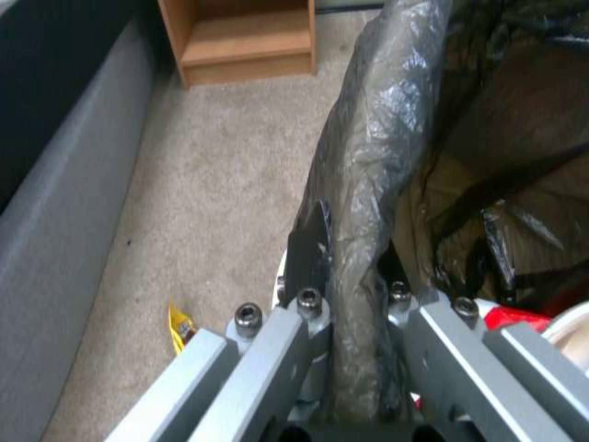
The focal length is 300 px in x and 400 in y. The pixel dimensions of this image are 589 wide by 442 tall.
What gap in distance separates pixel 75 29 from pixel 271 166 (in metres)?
0.399

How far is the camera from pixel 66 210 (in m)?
0.486

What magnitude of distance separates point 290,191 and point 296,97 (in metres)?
0.267

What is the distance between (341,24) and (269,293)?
2.550ft

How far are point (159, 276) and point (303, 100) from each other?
489mm

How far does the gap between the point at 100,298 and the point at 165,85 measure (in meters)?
0.519

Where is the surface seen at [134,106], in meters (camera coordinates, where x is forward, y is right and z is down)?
(0.727, -0.385, -0.212)

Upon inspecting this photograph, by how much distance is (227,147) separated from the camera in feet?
2.397

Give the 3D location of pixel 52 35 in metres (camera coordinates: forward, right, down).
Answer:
(0.468, -0.377, -0.220)

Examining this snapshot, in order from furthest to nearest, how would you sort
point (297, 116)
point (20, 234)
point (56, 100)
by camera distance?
point (297, 116)
point (56, 100)
point (20, 234)

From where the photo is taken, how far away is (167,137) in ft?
2.509

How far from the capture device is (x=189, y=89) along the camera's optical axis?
86.5 cm

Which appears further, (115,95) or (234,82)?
(234,82)

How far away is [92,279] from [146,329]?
0.441 feet

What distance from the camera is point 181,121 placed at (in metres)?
0.796

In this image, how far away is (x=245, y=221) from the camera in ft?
1.999

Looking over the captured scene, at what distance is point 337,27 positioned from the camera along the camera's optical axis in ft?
3.245

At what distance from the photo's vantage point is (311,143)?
71.9cm

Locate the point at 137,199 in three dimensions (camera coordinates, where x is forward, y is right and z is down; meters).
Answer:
(0.670, -0.348, -0.039)

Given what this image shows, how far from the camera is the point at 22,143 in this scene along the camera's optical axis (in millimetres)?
425

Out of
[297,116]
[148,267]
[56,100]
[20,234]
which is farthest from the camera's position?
[297,116]

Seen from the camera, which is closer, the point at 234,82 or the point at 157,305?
the point at 157,305
